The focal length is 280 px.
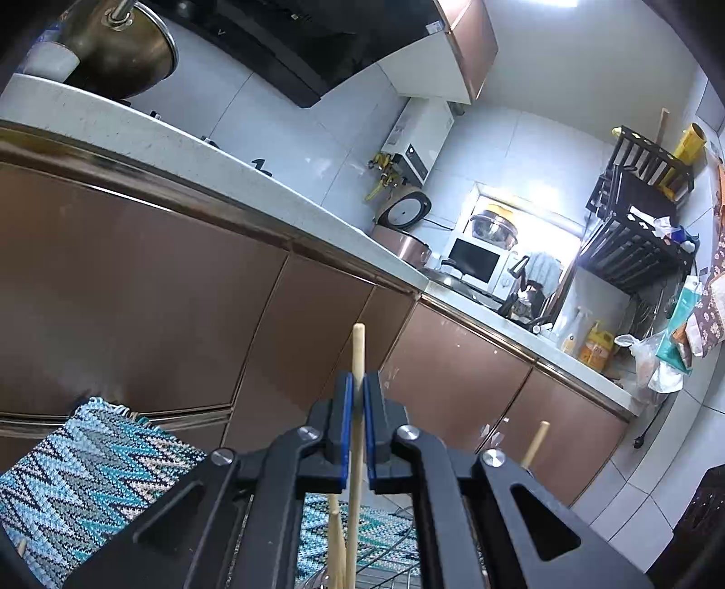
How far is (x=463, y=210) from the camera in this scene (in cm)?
143.2

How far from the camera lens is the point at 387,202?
1353 millimetres

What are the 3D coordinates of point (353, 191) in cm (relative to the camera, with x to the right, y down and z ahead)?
(-2.5, -54.5, 126.5)

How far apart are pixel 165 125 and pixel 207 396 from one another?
40.4cm

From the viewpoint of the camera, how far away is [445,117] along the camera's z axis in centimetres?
128.4

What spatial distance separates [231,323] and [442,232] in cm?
134.3

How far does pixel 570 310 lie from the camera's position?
109.0 centimetres

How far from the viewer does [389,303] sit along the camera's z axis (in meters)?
0.775

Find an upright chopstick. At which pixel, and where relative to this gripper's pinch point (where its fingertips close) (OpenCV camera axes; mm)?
(358, 363), offset (0, -7, -2)

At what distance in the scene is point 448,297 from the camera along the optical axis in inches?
34.51

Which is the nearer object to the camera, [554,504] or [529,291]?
[554,504]

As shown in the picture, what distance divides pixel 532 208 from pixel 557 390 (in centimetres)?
107.4

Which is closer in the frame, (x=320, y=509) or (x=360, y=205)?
(x=320, y=509)

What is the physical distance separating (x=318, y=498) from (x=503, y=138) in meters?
1.898

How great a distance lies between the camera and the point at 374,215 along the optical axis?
1.457 metres

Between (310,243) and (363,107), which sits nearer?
(310,243)

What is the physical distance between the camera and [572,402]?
0.632 metres

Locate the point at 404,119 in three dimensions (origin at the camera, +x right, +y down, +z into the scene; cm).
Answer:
(23.2, -94.4, 118.0)
